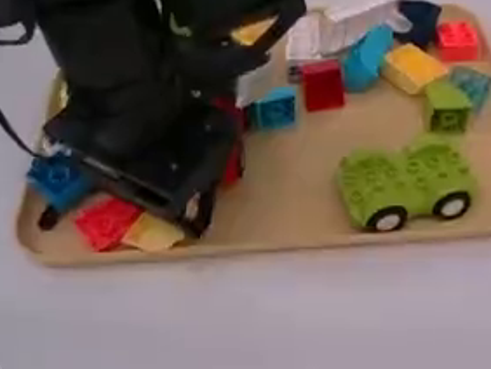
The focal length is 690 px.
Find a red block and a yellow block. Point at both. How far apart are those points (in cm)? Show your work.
Red block: at (321, 77), depth ~ 55.3 cm
Yellow block: at (411, 68), depth ~ 56.9 cm
Difference in the image plane ~ 7.6 cm
Depth difference = 56.9 - 55.3 = 1.6 cm
Straight-line distance = sqrt(difference in the image plane**2 + depth difference**2) = sqrt(7.6**2 + 1.6**2) = 7.8 cm
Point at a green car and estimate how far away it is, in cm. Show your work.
Position in the image: (387, 188)
Edges: (343, 198), (469, 171)
Apparent size = sqrt((469 - 343)**2 + (198 - 171)**2) = 129 px
True size ~ 9.2 cm
Distance = focal length * true size / apparent size = 690 * 9.2 / 129 = 49.2 cm
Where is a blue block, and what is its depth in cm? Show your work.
Position in the image: (54, 176)
Edges: (38, 158), (80, 203)
Apparent size = sqrt((80 - 38)**2 + (203 - 158)**2) = 62 px
True size ~ 4.2 cm
Distance = focal length * true size / apparent size = 690 * 4.2 / 62 = 46.7 cm
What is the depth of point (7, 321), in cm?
43.1
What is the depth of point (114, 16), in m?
0.314
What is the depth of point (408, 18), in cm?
61.5
